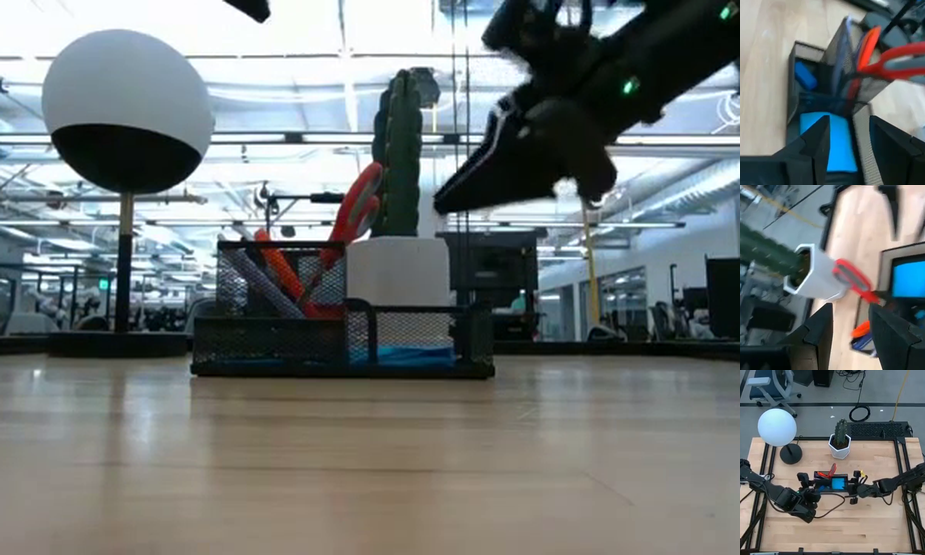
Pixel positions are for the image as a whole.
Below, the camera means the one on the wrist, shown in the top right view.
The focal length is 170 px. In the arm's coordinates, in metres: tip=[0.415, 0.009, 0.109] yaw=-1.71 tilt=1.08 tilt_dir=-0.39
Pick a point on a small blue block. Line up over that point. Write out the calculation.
Small blue block: at (804, 74)
Where the gripper would land: (798, 166)
Offset right in the image ≈ -0.013 m (measured in the arm's xy plane; from this camera angle, the point appears right of the landing spot)
Offset up in the image ≈ 0.129 m
Image right, in the arm's axes = (cos(yaw), sin(yaw)) = (cos(-1.71), sin(-1.71)) = (-0.139, -0.990)
Image up, in the arm's axes = (-sin(yaw), cos(yaw)) = (0.990, -0.139)
Move = offset right × image right + offset up × image up = -0.013 × (-0.139, -0.990) + 0.129 × (0.990, -0.139) = (0.130, -0.005) m
Goal = tip + move = (0.415, 0.009) + (0.130, -0.005) = (0.545, 0.004) m
Length of the move = √(0.130² + (-0.005)²) = 0.130 m
Lined up before the move (within 0.02 m)? 0.130 ≥ 0.02, so no
